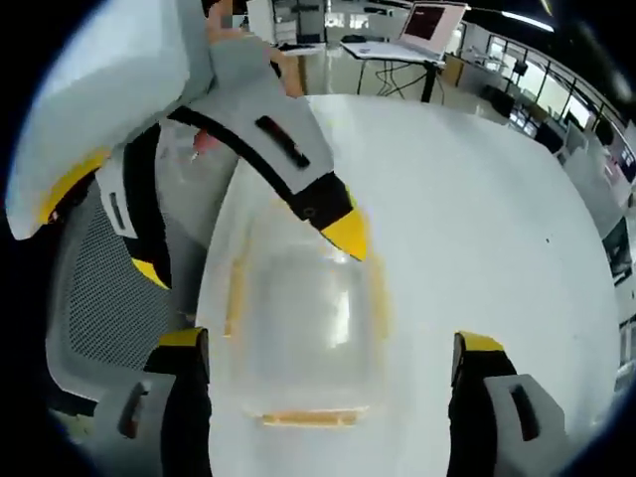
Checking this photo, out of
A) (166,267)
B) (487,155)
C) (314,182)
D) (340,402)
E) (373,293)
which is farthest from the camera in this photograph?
(487,155)

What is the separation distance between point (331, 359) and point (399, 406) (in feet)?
0.301

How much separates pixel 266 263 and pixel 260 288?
0.102 ft

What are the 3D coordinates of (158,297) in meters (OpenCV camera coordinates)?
(-0.197, 0.066, 0.183)

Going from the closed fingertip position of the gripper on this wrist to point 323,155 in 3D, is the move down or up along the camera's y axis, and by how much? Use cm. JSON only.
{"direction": "up", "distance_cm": 8.9}

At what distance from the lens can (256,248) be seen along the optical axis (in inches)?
9.82

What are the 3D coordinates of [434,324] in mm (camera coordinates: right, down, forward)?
(120, 92, 197)

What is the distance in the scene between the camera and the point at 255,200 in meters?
0.289

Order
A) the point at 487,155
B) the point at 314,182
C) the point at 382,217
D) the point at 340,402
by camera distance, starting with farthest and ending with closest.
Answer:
the point at 487,155
the point at 382,217
the point at 340,402
the point at 314,182

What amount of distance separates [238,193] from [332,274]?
19.1 cm

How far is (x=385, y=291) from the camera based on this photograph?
219mm

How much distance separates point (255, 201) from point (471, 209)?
0.337 metres

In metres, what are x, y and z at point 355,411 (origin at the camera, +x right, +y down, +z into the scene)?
(0.029, 0.168, 0.155)

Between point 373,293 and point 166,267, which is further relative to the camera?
point 373,293

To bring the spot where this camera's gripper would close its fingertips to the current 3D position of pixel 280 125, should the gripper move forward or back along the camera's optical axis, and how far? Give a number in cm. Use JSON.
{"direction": "back", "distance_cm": 6.2}

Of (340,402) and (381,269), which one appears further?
(381,269)

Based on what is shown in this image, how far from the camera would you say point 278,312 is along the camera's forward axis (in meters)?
0.210

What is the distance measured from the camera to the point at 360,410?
0.156m

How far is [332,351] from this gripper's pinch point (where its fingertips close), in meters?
0.082

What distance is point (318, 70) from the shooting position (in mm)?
1738

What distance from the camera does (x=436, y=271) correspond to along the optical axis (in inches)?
9.00

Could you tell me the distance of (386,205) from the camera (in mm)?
280

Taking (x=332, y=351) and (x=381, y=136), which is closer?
(x=332, y=351)

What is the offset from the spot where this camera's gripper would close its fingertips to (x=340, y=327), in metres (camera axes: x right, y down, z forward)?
(0.004, 0.032, 0.074)

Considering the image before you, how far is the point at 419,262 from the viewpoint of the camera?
0.235 meters

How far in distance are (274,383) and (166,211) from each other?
0.822ft
